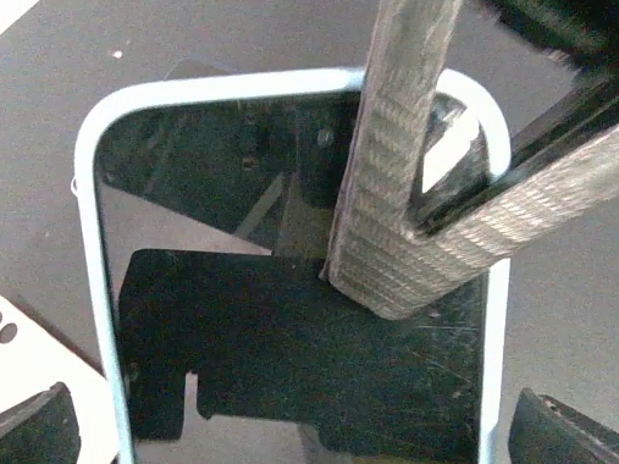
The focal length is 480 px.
Question: For the log: distance between the spot at pixel (534, 170) and the spot at pixel (131, 153), in cm? A rough figure will do. Just the number.
Answer: 7

Question: For the log: distance between the spot at pixel (189, 327) and the spot at pixel (142, 192), in cm? A rough figure will do. Just the number.
Answer: 3

Question: For the log: distance between the spot at pixel (491, 122) and the spot at pixel (346, 11), in cm? A rough figure will do. Just the number.
Answer: 35

